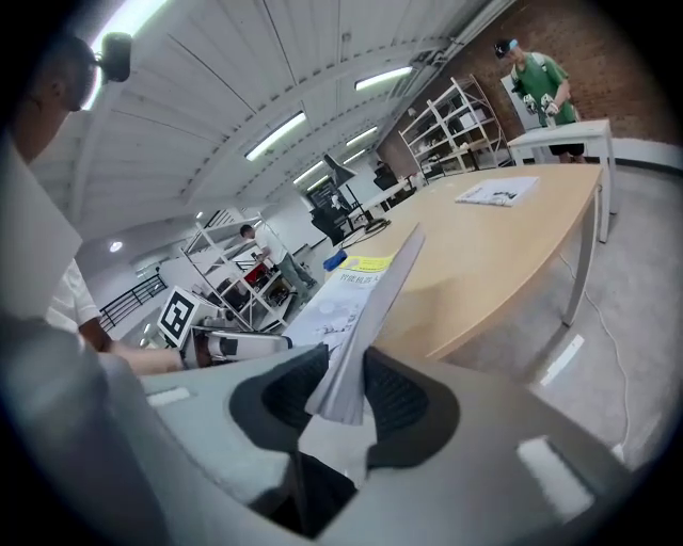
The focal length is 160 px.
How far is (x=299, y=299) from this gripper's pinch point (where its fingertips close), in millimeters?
2879

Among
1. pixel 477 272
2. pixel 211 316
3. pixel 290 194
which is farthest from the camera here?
pixel 290 194

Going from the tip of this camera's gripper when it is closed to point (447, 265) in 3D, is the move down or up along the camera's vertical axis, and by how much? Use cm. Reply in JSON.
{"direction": "up", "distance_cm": 6.3}

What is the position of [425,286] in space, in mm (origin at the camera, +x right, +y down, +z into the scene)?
(152, 32, 295)

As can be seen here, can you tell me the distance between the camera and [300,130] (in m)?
2.686

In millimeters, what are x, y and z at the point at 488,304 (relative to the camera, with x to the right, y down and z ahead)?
(198, 49, 183)

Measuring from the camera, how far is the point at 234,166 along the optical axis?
2.356 meters

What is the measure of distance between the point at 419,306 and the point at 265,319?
2801mm

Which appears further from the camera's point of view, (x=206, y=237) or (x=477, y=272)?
(x=206, y=237)

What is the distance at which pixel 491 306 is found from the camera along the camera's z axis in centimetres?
17.7

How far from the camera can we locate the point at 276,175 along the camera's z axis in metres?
4.082

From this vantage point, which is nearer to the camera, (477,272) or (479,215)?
(477,272)

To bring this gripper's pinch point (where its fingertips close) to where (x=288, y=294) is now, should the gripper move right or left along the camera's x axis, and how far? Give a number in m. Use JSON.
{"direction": "left", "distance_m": 1.021}

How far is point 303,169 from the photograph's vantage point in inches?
194.65

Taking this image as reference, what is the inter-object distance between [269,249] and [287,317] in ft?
3.670

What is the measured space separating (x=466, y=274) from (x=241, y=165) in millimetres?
3769

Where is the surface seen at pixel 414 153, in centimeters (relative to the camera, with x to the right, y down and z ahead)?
(209.8, -361.3, 417.6)

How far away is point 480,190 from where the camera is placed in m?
0.434

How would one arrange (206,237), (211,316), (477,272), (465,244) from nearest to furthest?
(211,316) → (477,272) → (465,244) → (206,237)

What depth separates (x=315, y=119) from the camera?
2597 mm

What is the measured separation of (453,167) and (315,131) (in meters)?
3.489

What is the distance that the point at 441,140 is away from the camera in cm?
301.0

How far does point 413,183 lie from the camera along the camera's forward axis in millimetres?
2795

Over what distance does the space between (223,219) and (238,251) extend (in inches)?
182.37

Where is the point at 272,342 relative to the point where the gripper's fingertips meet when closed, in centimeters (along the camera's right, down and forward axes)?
(-7.2, 2.5, 4.9)

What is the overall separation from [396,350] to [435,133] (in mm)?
5079

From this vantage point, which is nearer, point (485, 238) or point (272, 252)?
point (485, 238)
